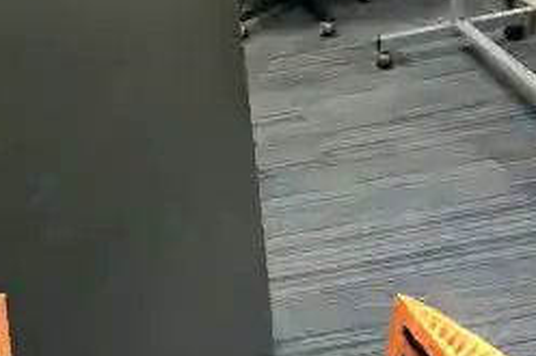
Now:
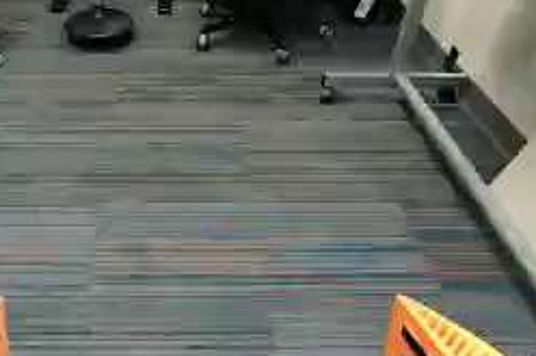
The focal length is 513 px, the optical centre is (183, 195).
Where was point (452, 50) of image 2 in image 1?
out of view
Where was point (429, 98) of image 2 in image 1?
[498, 40]
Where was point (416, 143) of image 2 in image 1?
[496, 91]
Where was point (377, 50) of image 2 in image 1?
[423, 2]
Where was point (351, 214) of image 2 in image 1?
[445, 180]
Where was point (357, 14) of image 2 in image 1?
out of view
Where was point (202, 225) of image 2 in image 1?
[289, 220]
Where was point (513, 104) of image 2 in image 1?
out of view
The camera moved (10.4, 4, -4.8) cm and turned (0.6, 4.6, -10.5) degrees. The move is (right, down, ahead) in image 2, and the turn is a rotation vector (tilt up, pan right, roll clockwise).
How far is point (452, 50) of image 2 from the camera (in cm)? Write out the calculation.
In image 1: out of view, so can't triangulate
Estimated depth ≈ 204.3 cm
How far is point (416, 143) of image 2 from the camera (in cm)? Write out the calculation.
In image 1: (496, 91)
Lens distortion: small
Corrected for the turn = (496, 91) rotated by (-0.6, -4.6, 10.5) degrees = (454, 153)
Parallax in x = 454 - 416 = 38 px
Pixels from centre = 454 - 183 = 271 px
Depth = (focal length * move right - pixels from centre * move ahead) / parallax = (513 * 10.4 - 271 * (-4.8)) / 38 = (5335.2 - (-1300.8)) / 38 = 6636 / 38 = 174.6 cm
